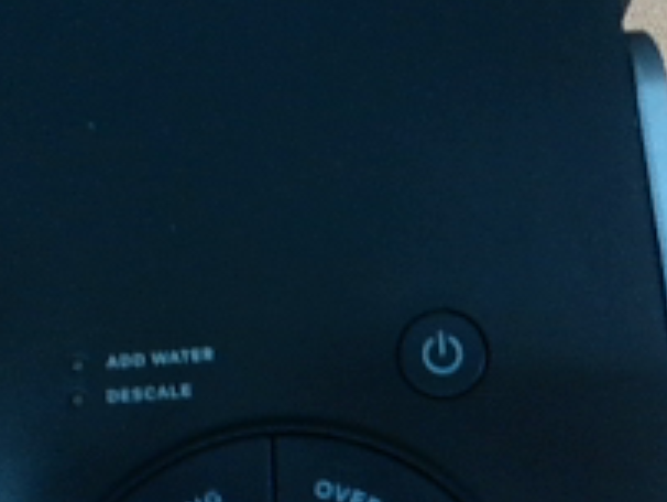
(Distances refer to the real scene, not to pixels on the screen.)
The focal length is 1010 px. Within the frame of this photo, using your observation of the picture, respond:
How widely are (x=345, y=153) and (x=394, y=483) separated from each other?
0.154 ft

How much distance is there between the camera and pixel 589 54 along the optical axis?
14.7 cm

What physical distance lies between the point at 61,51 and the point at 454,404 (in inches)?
3.06

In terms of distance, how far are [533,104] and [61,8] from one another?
0.235 ft

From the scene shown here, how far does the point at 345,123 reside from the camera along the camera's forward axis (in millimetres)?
146

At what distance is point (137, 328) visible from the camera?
0.14m

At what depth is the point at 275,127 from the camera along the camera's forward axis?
147 mm

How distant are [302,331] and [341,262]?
0.44 inches

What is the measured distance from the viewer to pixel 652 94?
14.7cm

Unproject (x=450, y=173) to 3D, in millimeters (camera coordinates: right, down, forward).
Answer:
(17, -11, 143)

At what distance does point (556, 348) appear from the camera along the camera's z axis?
13.5 centimetres

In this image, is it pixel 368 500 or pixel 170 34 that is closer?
pixel 368 500

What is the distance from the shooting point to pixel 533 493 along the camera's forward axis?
130mm

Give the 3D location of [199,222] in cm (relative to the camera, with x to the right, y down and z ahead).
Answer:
(-1.9, -0.4, 14.4)

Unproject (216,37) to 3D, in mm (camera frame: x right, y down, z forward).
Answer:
(-17, -31, 151)

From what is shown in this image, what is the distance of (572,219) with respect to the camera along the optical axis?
14.0 cm

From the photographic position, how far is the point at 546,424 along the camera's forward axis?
133 millimetres
